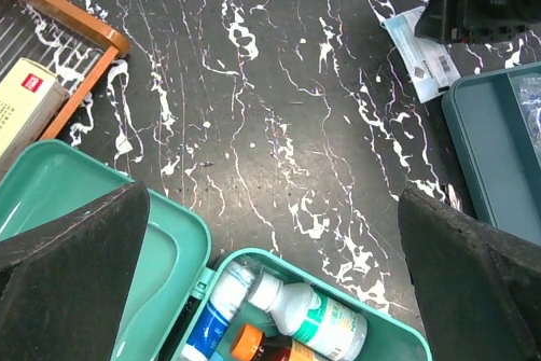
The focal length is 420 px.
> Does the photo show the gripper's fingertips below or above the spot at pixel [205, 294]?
Above.
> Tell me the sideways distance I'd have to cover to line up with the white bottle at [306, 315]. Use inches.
right: 1
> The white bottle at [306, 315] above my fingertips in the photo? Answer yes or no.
No.
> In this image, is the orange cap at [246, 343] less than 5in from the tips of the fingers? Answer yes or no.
No.
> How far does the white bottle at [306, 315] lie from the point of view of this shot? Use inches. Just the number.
14
